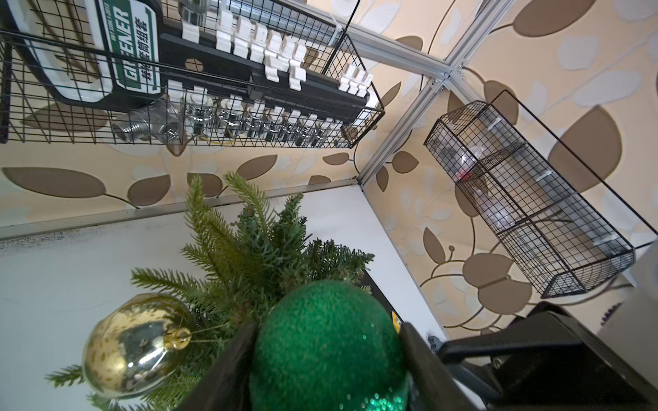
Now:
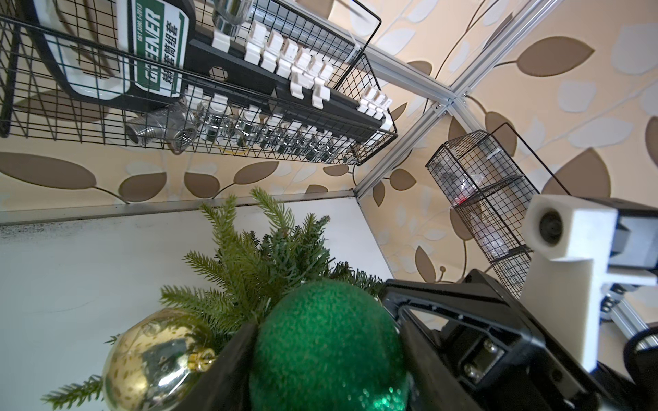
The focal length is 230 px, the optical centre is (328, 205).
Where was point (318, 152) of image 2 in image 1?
[305, 136]
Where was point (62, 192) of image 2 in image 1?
[76, 201]
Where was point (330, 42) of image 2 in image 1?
[310, 26]
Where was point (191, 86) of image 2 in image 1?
[171, 81]
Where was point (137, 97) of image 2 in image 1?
[122, 96]
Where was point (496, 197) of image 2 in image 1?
[500, 169]
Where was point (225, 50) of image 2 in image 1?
[196, 41]
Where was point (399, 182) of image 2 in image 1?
[401, 165]
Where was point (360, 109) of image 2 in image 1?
[341, 88]
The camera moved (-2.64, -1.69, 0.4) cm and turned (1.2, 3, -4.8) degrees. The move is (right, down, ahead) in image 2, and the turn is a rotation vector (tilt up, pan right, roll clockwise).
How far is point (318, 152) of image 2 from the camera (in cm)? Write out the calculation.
Match in image 1: (305, 136)
Lens distortion: small
Corrected for the turn = (305, 136) rotated by (-1.2, -3, 4.8) degrees = (299, 139)
Parallax in x = 299 − 318 = -19 px
Pixels from centre = 299 − 328 = -29 px
Depth = (focal length × move right − pixels from centre × move ahead) ÷ parallax = (230 × (-2.64) − (-29) × 0.4) ÷ (-19) = (-607.2 − (-11.6)) ÷ (-19) = -595.6 ÷ (-19) = 31.3 cm
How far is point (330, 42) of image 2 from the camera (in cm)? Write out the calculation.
Match in image 1: (310, 26)
Lens distortion: small, but non-square pixels can throw off triangulation
Depth by eye ≈ 34.1 cm
